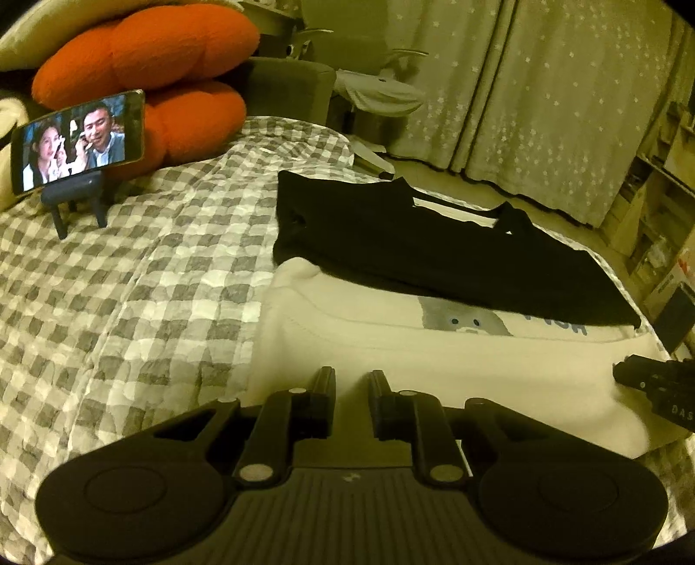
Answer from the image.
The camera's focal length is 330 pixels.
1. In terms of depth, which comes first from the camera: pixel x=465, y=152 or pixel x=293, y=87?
pixel x=293, y=87
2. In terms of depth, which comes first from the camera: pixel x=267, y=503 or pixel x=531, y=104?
pixel x=267, y=503
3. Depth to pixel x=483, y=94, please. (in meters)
1.43 meters
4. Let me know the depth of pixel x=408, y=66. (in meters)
1.43 meters
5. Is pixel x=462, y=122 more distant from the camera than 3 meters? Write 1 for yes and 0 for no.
0
